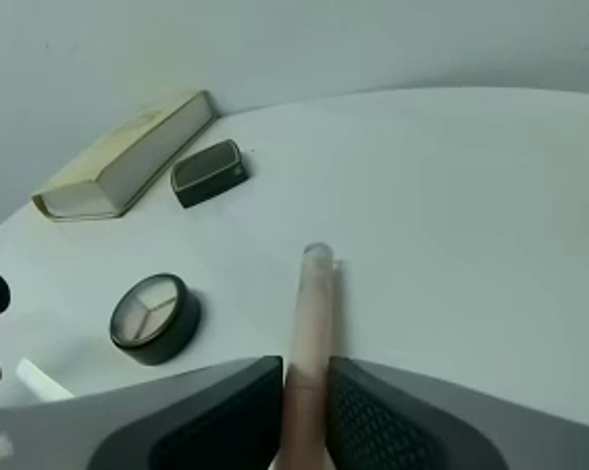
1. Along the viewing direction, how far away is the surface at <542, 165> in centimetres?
Depth: 16.7 cm.
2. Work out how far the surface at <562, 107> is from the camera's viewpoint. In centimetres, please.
It's 20.5 cm away.
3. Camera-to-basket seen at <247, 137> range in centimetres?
I don't see any basket in this image.
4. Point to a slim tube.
<309, 312>
